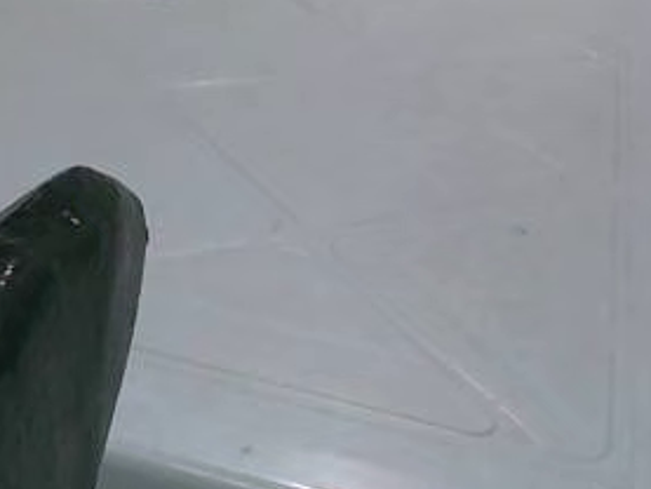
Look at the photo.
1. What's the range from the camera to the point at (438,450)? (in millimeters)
211 millimeters
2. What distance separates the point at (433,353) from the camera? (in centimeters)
24.0 centimeters
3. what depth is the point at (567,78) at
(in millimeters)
428 millimeters
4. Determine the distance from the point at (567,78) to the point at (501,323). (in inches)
8.2 inches
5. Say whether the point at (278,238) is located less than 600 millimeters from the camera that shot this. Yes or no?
Yes
